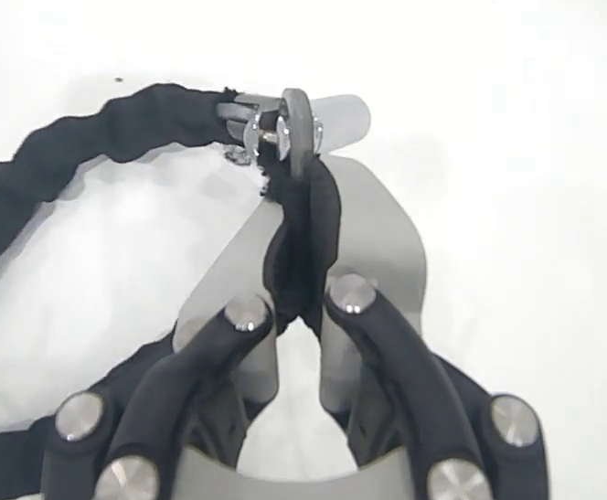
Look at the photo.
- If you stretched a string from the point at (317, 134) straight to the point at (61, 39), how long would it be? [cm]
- My estimate is 15.7 centimetres.
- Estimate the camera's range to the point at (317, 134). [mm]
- 125 millimetres from the camera.
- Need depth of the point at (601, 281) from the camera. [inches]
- Approximately 9.6 inches.
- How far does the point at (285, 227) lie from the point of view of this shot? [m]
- About 0.111 metres from the camera.
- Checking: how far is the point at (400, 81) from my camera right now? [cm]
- Estimated at 21.9 centimetres.
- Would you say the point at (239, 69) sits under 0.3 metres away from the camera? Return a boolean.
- True
